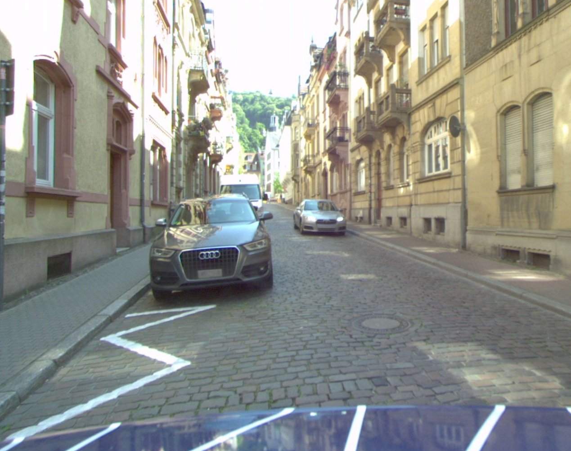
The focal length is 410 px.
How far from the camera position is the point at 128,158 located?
12218 mm

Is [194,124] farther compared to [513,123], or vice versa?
[194,124]

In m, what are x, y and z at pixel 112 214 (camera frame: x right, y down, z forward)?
(-4.40, -0.34, 12.02)

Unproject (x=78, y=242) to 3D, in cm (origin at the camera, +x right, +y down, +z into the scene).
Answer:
(-384, 30, 891)

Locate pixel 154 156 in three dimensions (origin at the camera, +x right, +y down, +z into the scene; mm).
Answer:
(-4589, -2579, 16227)

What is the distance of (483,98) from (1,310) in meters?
10.0

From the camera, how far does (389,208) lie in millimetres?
17259

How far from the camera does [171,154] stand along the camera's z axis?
711 inches

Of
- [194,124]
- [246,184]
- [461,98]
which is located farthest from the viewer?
[194,124]

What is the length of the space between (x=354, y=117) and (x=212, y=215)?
17.5m

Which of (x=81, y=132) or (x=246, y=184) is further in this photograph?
(x=246, y=184)

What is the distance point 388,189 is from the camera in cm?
1705

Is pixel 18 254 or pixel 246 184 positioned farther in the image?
pixel 246 184

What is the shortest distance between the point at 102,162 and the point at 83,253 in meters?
2.41

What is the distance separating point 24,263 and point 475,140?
9504mm

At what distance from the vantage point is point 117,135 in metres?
12.0

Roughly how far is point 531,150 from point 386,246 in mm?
5727

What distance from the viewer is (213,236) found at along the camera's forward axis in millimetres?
6622

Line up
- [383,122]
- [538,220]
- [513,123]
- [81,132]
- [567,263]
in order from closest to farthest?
[567,263] < [538,220] < [513,123] < [81,132] < [383,122]

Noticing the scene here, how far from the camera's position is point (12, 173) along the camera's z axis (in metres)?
6.82

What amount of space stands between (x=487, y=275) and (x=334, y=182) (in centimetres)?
2333

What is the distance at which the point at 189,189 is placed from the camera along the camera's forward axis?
77.9ft

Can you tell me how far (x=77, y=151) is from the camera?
9045 millimetres
